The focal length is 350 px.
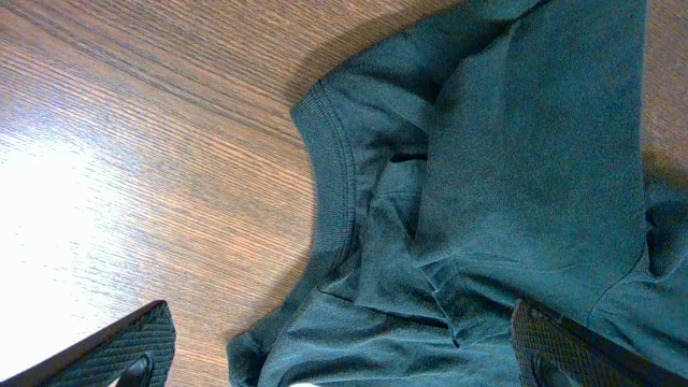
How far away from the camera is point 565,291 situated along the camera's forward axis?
0.235 metres

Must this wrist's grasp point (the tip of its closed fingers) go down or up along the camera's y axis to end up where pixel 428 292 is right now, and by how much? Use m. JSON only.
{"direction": "down", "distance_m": 0.032}

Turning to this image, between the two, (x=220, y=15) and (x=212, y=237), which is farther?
(x=212, y=237)

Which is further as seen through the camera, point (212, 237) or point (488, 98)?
point (212, 237)

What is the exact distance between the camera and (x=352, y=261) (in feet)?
0.728

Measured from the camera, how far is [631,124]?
201mm

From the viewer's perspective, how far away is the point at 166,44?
0.584 feet

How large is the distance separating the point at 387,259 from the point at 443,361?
109 millimetres

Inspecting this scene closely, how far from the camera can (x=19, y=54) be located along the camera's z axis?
17.6 cm

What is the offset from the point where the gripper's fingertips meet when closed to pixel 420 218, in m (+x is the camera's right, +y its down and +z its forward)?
(0.046, -0.019, 0.115)

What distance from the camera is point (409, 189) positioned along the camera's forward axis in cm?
20.8

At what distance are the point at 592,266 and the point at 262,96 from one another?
0.755 feet

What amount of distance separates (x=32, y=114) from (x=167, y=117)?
0.232 ft

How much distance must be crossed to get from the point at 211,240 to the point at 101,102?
9.8 centimetres

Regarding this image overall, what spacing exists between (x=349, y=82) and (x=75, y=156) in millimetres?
161

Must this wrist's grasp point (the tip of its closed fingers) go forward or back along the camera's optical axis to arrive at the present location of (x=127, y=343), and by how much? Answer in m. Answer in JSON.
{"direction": "back", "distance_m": 0.020}

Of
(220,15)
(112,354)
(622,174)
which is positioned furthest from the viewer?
(622,174)

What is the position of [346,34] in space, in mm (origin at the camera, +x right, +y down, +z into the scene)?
(1, -83, 182)

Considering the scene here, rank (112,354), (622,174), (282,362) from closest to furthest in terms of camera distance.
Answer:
(112,354)
(622,174)
(282,362)

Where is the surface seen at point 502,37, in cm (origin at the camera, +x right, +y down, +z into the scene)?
(8.3, -8.2, 18.2)

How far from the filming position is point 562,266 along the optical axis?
0.724ft

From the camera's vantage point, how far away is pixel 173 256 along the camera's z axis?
22.5cm

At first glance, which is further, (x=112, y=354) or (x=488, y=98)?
(x=488, y=98)

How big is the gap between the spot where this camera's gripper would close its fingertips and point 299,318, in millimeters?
149

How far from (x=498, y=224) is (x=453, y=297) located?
0.067 meters

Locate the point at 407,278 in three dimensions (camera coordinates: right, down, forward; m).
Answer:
(0.041, 0.055, 0.227)

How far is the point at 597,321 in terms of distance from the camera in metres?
0.254
